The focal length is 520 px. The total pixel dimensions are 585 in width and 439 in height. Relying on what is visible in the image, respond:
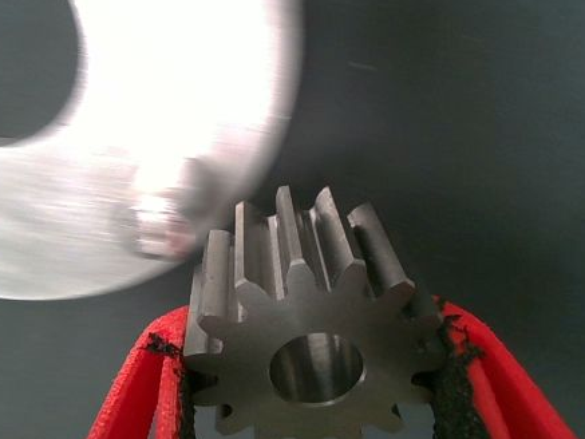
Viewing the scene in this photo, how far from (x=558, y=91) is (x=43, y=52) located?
0.122m

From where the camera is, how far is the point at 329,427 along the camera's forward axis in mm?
90

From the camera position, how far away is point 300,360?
0.093 m

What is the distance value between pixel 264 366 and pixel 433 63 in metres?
0.080

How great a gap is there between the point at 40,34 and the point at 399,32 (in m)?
0.082

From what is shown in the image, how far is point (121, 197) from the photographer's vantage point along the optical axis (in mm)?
123

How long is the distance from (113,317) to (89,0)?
88 mm

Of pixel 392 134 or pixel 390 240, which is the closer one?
pixel 390 240

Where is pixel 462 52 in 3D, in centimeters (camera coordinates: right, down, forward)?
(4.0, -3.9, 11.9)

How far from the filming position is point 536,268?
14.8 cm

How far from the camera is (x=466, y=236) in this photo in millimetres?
142

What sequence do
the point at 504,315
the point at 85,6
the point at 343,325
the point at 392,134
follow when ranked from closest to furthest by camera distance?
1. the point at 343,325
2. the point at 85,6
3. the point at 392,134
4. the point at 504,315

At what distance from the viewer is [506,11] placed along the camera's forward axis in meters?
0.115

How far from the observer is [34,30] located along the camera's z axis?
0.110 metres

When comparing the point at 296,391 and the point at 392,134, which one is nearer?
the point at 296,391

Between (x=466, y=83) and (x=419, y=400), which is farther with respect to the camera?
(x=466, y=83)

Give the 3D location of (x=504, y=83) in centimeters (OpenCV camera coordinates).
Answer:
(5.1, -3.3, 12.3)

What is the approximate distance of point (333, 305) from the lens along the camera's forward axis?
0.257 ft

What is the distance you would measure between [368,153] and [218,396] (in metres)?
0.071

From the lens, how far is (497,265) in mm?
147

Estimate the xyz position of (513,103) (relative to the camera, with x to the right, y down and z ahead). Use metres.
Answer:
(0.054, -0.028, 0.125)

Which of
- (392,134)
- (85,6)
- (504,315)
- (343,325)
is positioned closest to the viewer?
(343,325)

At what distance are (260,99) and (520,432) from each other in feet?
0.260
